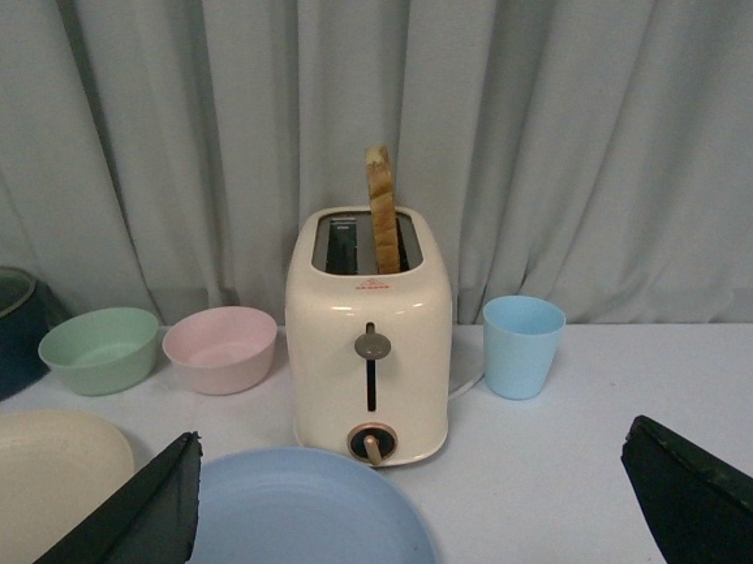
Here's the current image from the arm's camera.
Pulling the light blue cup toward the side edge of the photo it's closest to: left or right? right
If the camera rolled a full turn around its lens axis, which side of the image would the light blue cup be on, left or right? right
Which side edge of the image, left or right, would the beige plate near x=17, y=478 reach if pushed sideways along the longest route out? right
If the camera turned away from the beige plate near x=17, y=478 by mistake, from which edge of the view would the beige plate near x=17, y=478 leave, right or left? left
